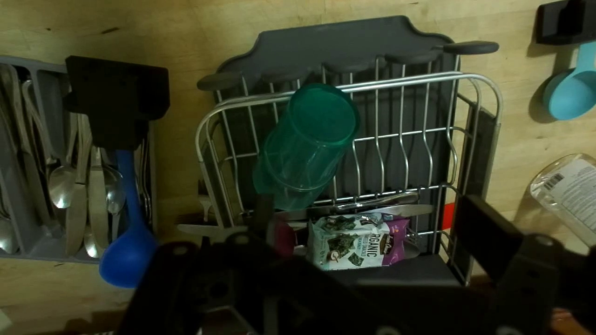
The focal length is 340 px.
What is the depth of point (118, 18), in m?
0.39
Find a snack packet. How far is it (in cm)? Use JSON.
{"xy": [355, 240], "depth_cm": 46.5}
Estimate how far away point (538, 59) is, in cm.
45.1
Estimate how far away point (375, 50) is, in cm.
41.4
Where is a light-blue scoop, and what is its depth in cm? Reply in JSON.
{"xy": [570, 91], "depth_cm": 46.1}
